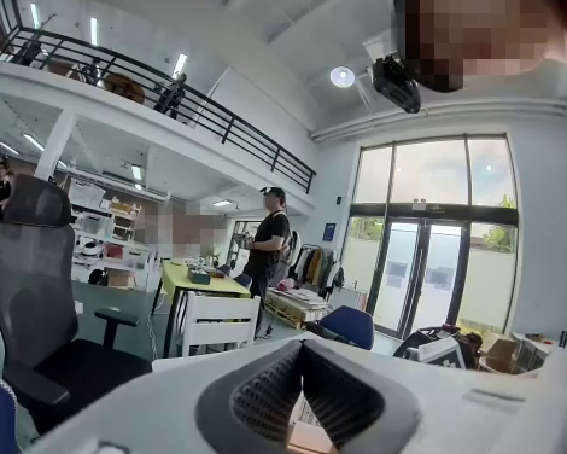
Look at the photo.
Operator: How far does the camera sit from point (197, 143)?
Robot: 114.8 in
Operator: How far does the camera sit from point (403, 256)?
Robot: 122.4 in
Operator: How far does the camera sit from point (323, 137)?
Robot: 196.1 in
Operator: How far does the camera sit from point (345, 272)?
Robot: 154.0 in
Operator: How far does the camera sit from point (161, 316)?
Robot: 75.7 in
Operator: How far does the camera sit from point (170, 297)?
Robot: 47.0 in
